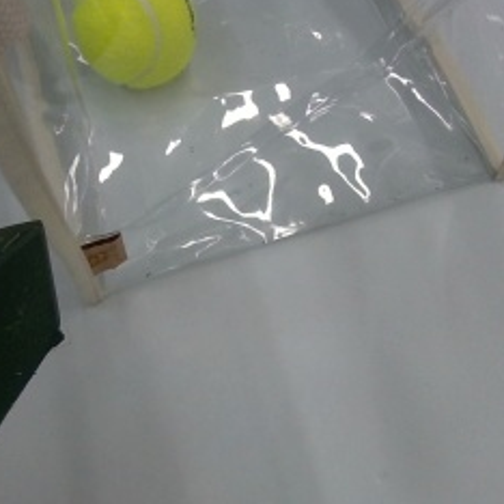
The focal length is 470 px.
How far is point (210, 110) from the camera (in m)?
0.281
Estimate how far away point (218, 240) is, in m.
0.254
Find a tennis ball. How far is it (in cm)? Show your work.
Position in the image: (132, 22)
Edge pixels: (76, 37), (194, 37)
Span in the image = 194 - 76 = 118 px
Real span ≈ 6.2 cm
Depth = focal length * real span / span in the image = 470 * 6.2 / 118 = 24.7 cm
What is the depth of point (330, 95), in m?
0.287
